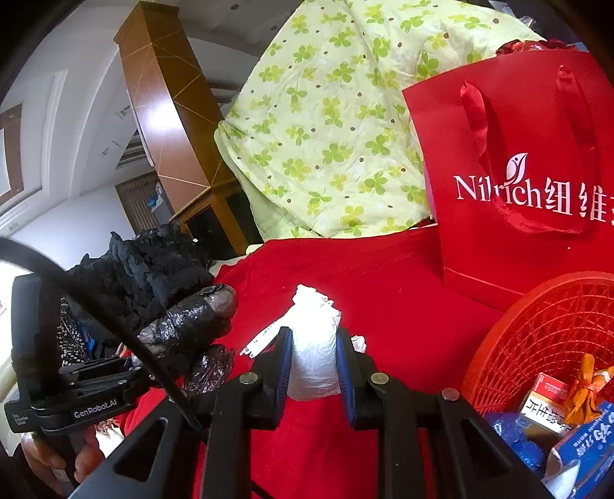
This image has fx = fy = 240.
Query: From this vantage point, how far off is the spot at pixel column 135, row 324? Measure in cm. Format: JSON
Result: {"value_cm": 64.3}
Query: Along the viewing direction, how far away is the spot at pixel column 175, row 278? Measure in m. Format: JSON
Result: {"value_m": 0.770}
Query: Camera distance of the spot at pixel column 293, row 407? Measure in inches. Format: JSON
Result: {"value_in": 11.7}
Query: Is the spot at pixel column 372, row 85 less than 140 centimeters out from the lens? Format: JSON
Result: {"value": true}
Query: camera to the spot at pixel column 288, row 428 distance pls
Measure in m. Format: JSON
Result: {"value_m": 0.267}
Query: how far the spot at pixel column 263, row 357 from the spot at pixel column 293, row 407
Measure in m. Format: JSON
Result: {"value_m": 0.263}
